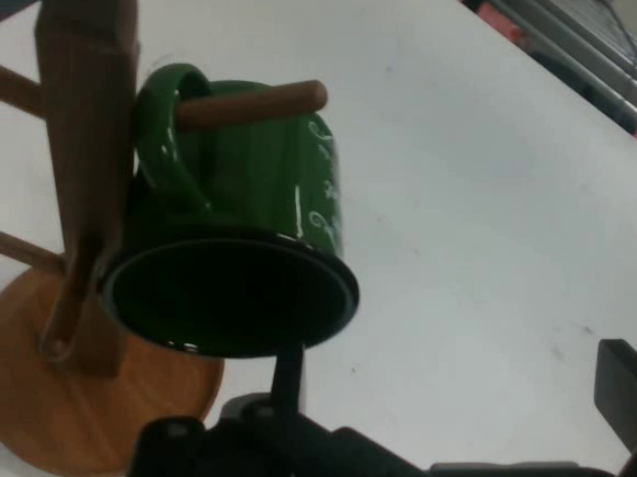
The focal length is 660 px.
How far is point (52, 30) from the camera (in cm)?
16.3
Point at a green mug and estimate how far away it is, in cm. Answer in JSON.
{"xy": [227, 269], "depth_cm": 28.5}
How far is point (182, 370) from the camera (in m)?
0.442
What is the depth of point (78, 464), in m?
0.400
